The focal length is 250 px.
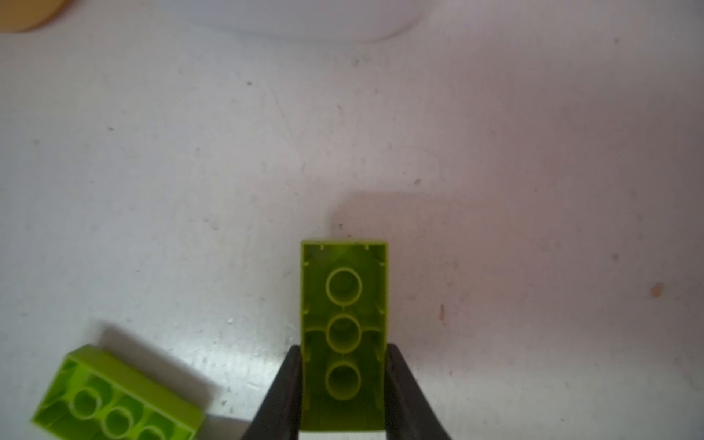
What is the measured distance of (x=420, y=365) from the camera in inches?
4.80

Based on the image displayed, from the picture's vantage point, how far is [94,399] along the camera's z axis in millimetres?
112

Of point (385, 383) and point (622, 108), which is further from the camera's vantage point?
point (622, 108)

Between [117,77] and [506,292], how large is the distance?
0.21m

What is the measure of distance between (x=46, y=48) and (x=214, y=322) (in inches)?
5.77

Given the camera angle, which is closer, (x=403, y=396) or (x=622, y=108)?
(x=403, y=396)

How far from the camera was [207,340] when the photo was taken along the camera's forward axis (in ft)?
0.39

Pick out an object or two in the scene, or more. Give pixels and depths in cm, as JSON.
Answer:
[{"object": "lime green brick", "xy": [345, 290], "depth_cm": 9.1}]

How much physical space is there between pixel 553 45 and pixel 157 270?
0.22 meters

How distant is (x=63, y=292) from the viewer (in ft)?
0.39

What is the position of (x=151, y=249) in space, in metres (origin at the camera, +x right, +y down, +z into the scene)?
(-0.089, 0.014, 0.118)

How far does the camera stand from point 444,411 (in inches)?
4.80

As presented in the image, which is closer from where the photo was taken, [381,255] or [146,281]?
[381,255]

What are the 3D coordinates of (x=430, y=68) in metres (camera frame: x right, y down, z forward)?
(0.046, -0.070, 0.122)

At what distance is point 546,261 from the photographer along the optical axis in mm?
123

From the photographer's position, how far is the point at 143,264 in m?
0.12

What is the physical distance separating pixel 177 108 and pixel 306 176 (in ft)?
0.23

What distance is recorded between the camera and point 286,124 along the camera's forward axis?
12.0 centimetres
